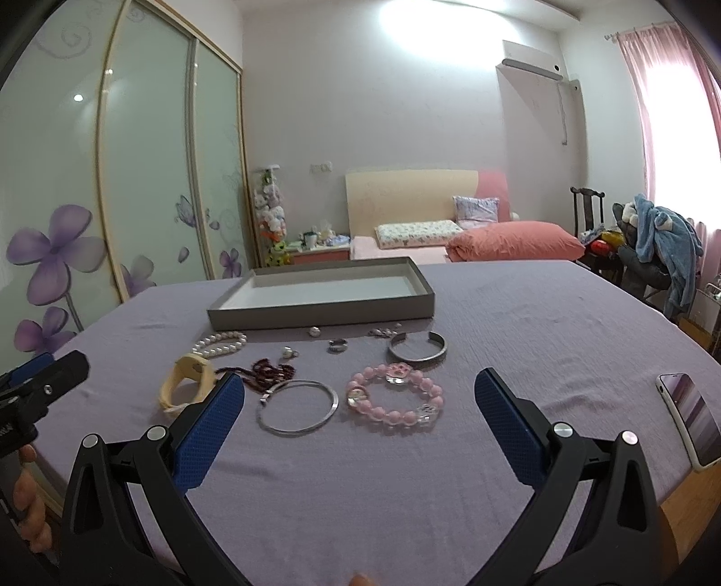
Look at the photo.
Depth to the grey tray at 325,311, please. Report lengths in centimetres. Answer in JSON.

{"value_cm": 36.4}

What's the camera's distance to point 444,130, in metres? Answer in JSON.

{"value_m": 2.119}

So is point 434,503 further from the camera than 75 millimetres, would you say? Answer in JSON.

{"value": true}

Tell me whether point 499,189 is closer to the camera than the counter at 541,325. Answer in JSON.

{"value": false}

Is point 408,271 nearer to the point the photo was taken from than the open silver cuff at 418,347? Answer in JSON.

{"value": false}

